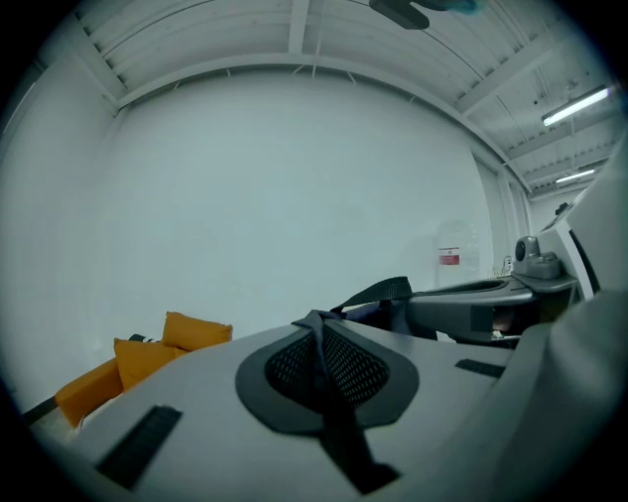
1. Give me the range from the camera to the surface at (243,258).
69.5 cm
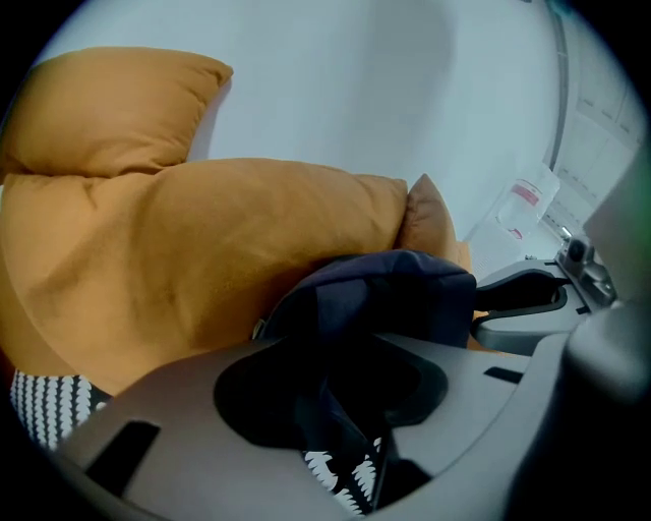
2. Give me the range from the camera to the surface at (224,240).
8.3 cm
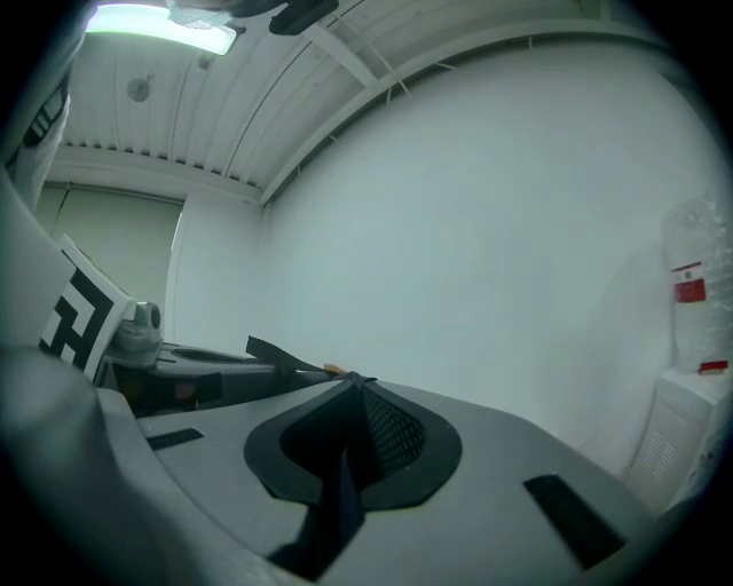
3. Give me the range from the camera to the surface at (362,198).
98.3 cm
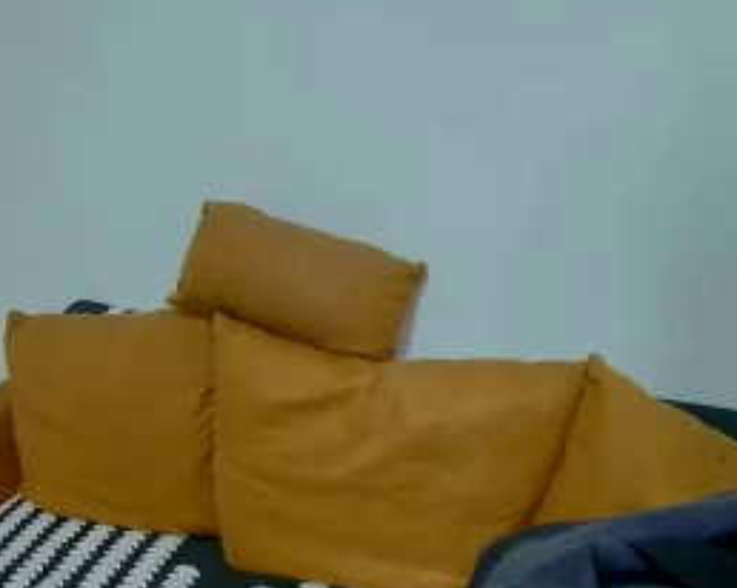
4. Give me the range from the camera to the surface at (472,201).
63.2 cm
